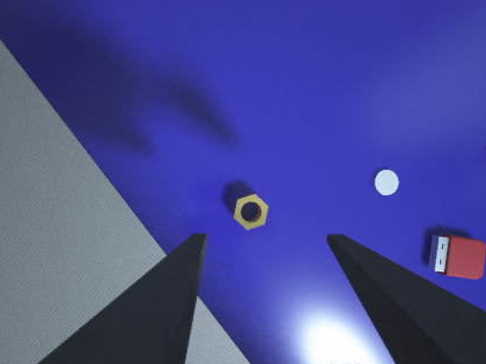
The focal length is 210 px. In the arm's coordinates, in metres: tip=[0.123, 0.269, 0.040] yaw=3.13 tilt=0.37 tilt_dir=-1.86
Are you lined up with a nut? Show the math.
Nut: pixel (260, 216)
Spot straight below the gripper: (250, 223)
Offset right in the picture ≈ 0.008 m
Offset up in the picture ≈ 0.005 m
Picture right, in the arm's axes = (cos(yaw), sin(yaw)) = (cos(3.13), sin(3.13)) = (-1.000, 0.012)
Picture up, in the arm's axes = (-sin(yaw), cos(yaw)) = (-0.012, -1.000)
Move = offset right × picture right + offset up × picture up = 0.008 × (-1.000, 0.012) + 0.005 × (-0.012, -1.000) = (-0.008, -0.005) m
Goal = tip + move = (0.123, 0.269) + (-0.008, -0.005) = (0.115, 0.264) m
Length of the move = √((-0.008)² + (-0.005)²) = 0.009 m
Lined up (within 0.02 m)? 0.009 < 0.02, so yes
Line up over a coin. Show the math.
Coin: pixel (385, 182)
Spot straight below the gripper: (250, 223)
Offset right in the picture ≈ 0.127 m
Offset up in the picture ≈ 0.034 m
Picture right, in the arm's axes = (cos(yaw), sin(yaw)) = (cos(3.13), sin(3.13)) = (-1.000, 0.012)
Picture up, in the arm's axes = (-sin(yaw), cos(yaw)) = (-0.012, -1.000)
Move = offset right × picture right + offset up × picture up = 0.127 × (-1.000, 0.012) + 0.034 × (-0.012, -1.000) = (-0.127, -0.032) m
Goal = tip + move = (0.123, 0.269) + (-0.127, -0.032) = (-0.004, 0.237) m
Length of the move = √((-0.127)² + (-0.032)²) = 0.131 m
Already lined up (within 0.02 m)? 0.131 ≥ 0.02, so no
